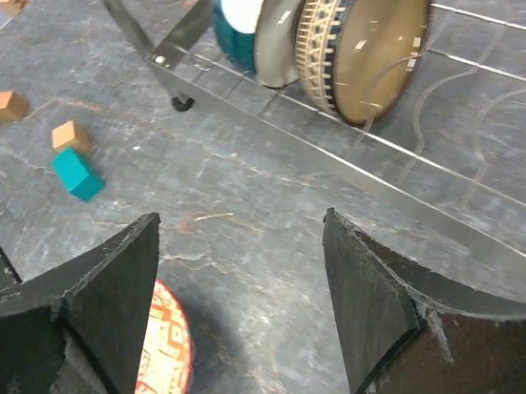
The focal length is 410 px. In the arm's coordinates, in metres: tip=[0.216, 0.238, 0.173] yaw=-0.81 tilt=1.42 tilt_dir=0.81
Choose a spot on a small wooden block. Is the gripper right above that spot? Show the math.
Small wooden block: pixel (1, 107)
Where the gripper would land: (315, 312)
Offset right in the picture: about -0.336 m
Offset up in the picture: about 0.241 m
Picture right, in the arm's axes = (cos(yaw), sin(yaw)) = (cos(-0.81), sin(-0.81)) = (0.689, -0.724)
Picture up, in the arm's axes = (-sin(yaw), cos(yaw)) = (0.724, 0.689)
Move = offset right * picture right + offset up * picture up = -0.336 * (0.689, -0.724) + 0.241 * (0.724, 0.689) = (-0.057, 0.409) m
New position = tip + move = (0.216, 0.238) + (-0.057, 0.409) = (0.159, 0.647) m
Length of the move = sqrt((-0.057)^2 + 0.409^2) = 0.413 m
Lined up (within 0.02 m)? 0.413 >= 0.02, so no
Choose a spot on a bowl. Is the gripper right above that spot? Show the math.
Bowl: pixel (364, 21)
Where the gripper would land: (315, 312)
Offset right in the picture: about 0.062 m
Offset up in the picture: about 0.166 m
Picture right, in the arm's axes = (cos(yaw), sin(yaw)) = (cos(-0.81), sin(-0.81)) = (0.689, -0.724)
Picture up, in the arm's axes = (-sin(yaw), cos(yaw)) = (0.724, 0.689)
Move = offset right * picture right + offset up * picture up = 0.062 * (0.689, -0.724) + 0.166 * (0.724, 0.689) = (0.163, 0.069) m
New position = tip + move = (0.216, 0.238) + (0.163, 0.069) = (0.379, 0.307) m
Length of the move = sqrt(0.163^2 + 0.069^2) = 0.177 m
Lined up (within 0.02 m)? 0.177 >= 0.02, so no
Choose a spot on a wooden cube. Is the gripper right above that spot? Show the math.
Wooden cube: pixel (69, 135)
Where the gripper would land: (315, 312)
Offset right in the picture: about -0.225 m
Offset up in the picture: about 0.177 m
Picture right, in the arm's axes = (cos(yaw), sin(yaw)) = (cos(-0.81), sin(-0.81)) = (0.689, -0.724)
Picture up, in the arm's axes = (-sin(yaw), cos(yaw)) = (0.724, 0.689)
Move = offset right * picture right + offset up * picture up = -0.225 * (0.689, -0.724) + 0.177 * (0.724, 0.689) = (-0.027, 0.285) m
New position = tip + move = (0.216, 0.238) + (-0.027, 0.285) = (0.189, 0.523) m
Length of the move = sqrt((-0.027)^2 + 0.285^2) = 0.286 m
Lined up (within 0.02 m)? 0.286 >= 0.02, so no
